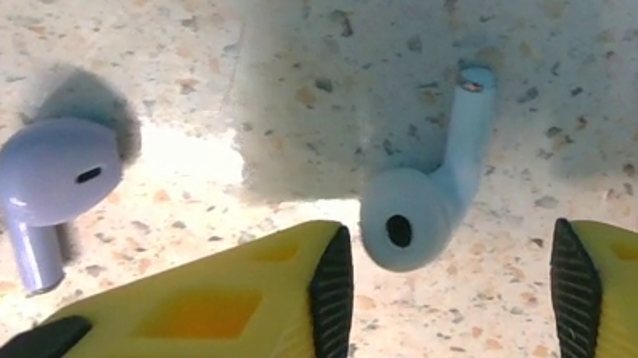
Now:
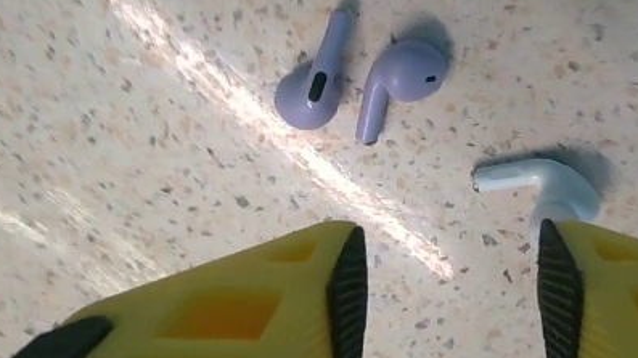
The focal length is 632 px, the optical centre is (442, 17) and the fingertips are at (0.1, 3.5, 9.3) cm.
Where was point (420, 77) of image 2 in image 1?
[62, 181]
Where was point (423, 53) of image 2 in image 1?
[61, 138]
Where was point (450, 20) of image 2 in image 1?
[105, 66]
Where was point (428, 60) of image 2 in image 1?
[72, 146]
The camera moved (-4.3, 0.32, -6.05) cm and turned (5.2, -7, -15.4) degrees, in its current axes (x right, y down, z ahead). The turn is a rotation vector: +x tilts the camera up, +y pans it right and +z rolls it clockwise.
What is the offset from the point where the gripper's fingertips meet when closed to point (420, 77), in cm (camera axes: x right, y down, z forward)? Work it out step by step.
Same point in image 1: (62, 181)
Lens distortion: small
Without the rotation = (62, 181) rotated by (-5.2, 7, 15.4) degrees = (118, 137)
Parallax in x = 118 − 420 = -302 px
Pixels from centre = 118 − 442 = -324 px
Depth = (focal length × move right − pixels from centre × move ahead) / parallax = (632 × (-4.3) − (-324) × (-6.05)) / (-302) = (-2717.6 − 1960.2) / (-302) = -4677.8 / (-302) = 15.5 cm
Right of the camera = (x − centre x) × depth / focal length = (420 − 442) × 15.5 / 632 = -0.5 cm
Down from the camera = (y − centre y) × depth / focal length = (77 − 17) × 15.5 / 632 = 1.5 cm
From the fingertips = (right, down, depth) − fingertips = (-0.5, 1.5, 15.5) − (0.1, 3.5, 9.3) = (-0.6, -2.0, 6.2) cm
Between the fingers? no
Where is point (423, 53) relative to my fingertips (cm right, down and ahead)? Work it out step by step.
Same point in image 1: (61, 138)
Lens distortion: small
Without the rotation = (61, 138) rotated by (-5.2, 7, 15.4) degrees = (130, 97)
Parallax in x = 130 − 423 = -293 px
Pixels from centre = 130 − 442 = -312 px
Depth = (focal length × move right − pixels from centre × move ahead) / parallax = (632 × (-4.3) − (-312) × (-6.05)) / (-293) = (-2717.6 − 1887.6) / (-293) = -4605.2 / (-293) = 15.7 cm
Right of the camera = (x − centre x) × depth / focal length = (423 − 442) × 15.7 / 632 = -0.5 cm
Down from the camera = (y − centre y) × depth / focal length = (53 − 17) × 15.7 / 632 = 0.9 cm
From the fingertips = (right, down, depth) − fingertips = (-0.5, 0.9, 15.7) − (0.1, 3.5, 9.3) = (-0.6, -2.6, 6.4) cm
Between the fingers? no
